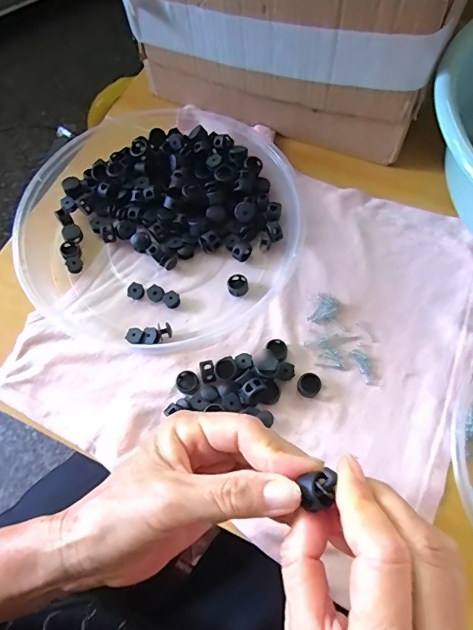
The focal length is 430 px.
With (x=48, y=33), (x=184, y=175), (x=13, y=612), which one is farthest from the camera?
(x=48, y=33)

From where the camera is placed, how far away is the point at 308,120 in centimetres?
40.1

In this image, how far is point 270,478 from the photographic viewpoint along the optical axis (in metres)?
0.20

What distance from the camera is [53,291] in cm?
36.9

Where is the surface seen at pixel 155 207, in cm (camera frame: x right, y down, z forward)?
(-7.1, -9.5, 37.9)

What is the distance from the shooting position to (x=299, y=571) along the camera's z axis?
0.623ft

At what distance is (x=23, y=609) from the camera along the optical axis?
9.28 inches

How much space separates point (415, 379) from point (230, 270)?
0.17 m

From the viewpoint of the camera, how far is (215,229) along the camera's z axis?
370mm

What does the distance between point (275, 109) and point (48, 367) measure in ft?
1.00

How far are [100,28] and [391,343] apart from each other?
1.42m

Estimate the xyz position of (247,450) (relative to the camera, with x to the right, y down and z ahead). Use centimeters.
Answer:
(0.5, 6.7, 21.4)

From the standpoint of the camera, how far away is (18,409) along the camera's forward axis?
0.33 metres

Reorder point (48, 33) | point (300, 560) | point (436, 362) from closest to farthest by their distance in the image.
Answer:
point (300, 560), point (436, 362), point (48, 33)

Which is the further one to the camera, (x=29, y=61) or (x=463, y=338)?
(x=29, y=61)

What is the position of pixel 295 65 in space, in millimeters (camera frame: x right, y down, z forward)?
(47, -200, 345)

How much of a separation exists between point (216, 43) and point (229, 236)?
6.27 inches

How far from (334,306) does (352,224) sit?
0.08 meters

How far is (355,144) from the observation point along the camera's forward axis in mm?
401

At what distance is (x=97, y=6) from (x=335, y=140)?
124.7 cm

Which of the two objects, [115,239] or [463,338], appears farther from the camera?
[115,239]

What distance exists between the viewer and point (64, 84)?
4.484ft

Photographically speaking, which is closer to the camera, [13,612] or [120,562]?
[120,562]
